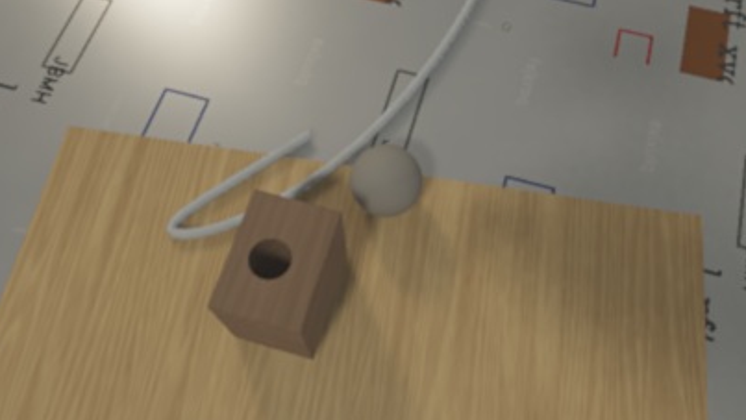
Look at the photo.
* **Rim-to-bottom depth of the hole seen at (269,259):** 3 centimeters
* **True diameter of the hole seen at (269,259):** 2 centimeters
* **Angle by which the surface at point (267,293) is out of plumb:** 90°
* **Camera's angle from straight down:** 25°
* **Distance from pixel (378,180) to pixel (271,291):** 8 centimeters
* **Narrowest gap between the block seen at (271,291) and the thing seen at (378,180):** 2 centimeters
